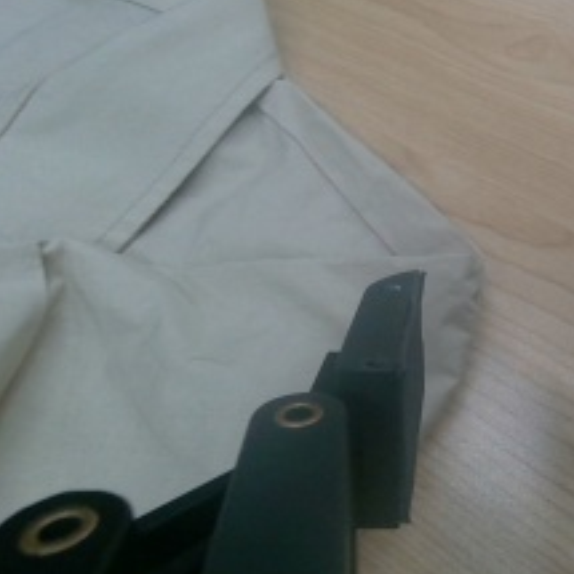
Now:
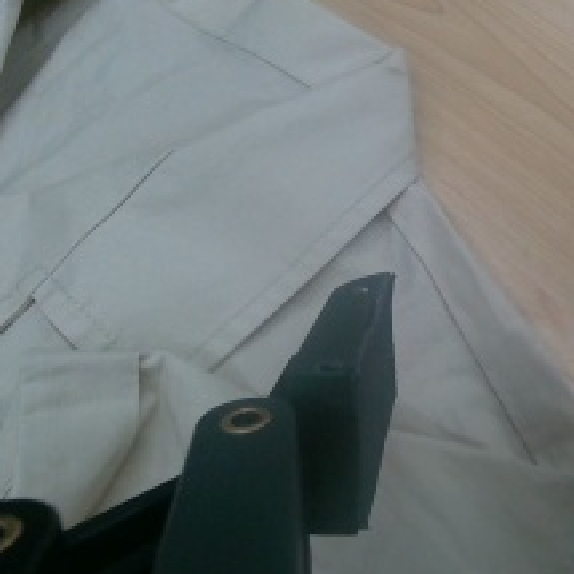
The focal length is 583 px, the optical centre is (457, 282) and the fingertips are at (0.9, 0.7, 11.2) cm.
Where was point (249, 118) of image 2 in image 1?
[112, 42]
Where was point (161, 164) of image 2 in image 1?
[36, 91]
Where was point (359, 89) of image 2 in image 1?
[211, 4]
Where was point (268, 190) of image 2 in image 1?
[140, 98]
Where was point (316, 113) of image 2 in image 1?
[173, 30]
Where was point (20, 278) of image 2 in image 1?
out of view
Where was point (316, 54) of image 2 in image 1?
out of view
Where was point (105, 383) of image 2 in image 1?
[10, 269]
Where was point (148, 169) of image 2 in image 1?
[24, 97]
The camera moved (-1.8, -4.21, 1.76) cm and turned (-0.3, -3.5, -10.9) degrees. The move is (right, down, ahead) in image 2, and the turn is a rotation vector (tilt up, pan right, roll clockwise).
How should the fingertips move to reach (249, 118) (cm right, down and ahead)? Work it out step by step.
Same point in image 1: (112, 42)
Lens distortion: small
Without the rotation = (112, 42) rotated by (0.3, 3.5, 10.9) degrees = (207, -10)
Disparity in y = -10 - 118 = -128 px
Pixels from centre = -10 - 282 = -292 px
Depth = (focal length * move down - pixels from centre * move ahead) / disparity = (583 * (-4.21) - (-292) * 1.76) / (-128) = (-2454.43 - (-513.92)) / (-128) = -1940.51 / (-128) = 15.2 cm
Right of the camera = (x - centre x) * depth / focal length = (249 - 457) * 15.2 / 583 = -5.4 cm
Down from the camera = (y - centre y) * depth / focal length = (118 - 282) * 15.2 / 583 = -4.3 cm
From the fingertips = (right, down, depth) - fingertips = (-5.4, -4.3, 15.2) - (0.9, 0.7, 11.2) = (-6.3, -5.0, 4.0) cm
Between the fingers? no
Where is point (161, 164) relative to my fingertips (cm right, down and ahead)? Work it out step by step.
Same point in image 1: (36, 91)
Lens distortion: small
Without the rotation = (36, 91) rotated by (0.3, 3.5, 10.9) degrees = (129, 25)
Disparity in y = 25 - 164 = -139 px
Pixels from centre = 25 - 282 = -257 px
Depth = (focal length * move down - pixels from centre * move ahead) / disparity = (583 * (-4.21) - (-257) * 1.76) / (-139) = (-2454.43 - (-452.32)) / (-139) = -2002.11 / (-139) = 14.4 cm
Right of the camera = (x - centre x) * depth / focal length = (161 - 457) * 14.4 / 583 = -7.3 cm
Down from the camera = (y - centre y) * depth / focal length = (164 - 282) * 14.4 / 583 = -2.9 cm
From the fingertips = (right, down, depth) - fingertips = (-7.3, -2.9, 14.4) - (0.9, 0.7, 11.2) = (-8.2, -3.6, 3.2) cm
Between the fingers? no
